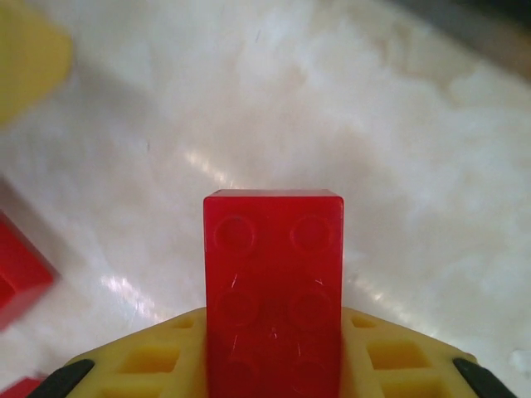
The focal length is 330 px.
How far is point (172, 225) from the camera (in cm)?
14.1
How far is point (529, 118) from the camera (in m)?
0.133
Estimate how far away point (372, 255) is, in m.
0.135
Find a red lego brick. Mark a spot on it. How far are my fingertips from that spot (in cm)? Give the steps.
Where the fingertips would meet: pixel (267, 325), depth ≈ 9.3 cm
Red lego brick: pixel (274, 242), depth ≈ 7.6 cm
Ahead = object depth − fingertip depth = 7.6 − 9.3 = -1.7 cm
Right of the fingertips ≈ 0.1 cm
Down from the fingertips ≈ -2.6 cm
Straight-line distance = √(ahead² + right² + down²) = √((-1.7)² + 0.1² + (-2.6)²) = 3.1 cm
